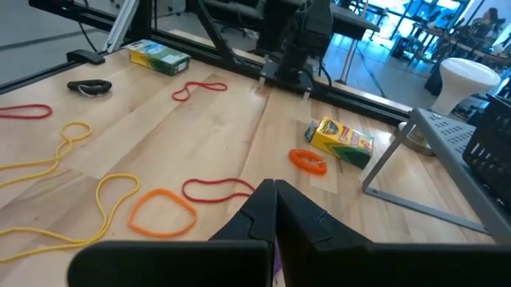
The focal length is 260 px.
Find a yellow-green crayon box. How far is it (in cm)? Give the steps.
Position in the image: (336, 139)
Edges: (308, 126), (371, 155)
Size in pixels = √((371 - 308)² + (155 - 126)²) = 69 px
True size ≈ 11.2 cm
Depth = focal length × true size / size in pixels = 260 × 11.2 / 69 = 42.2 cm
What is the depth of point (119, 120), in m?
0.361
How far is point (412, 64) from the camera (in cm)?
428.3
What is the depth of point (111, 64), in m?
0.488
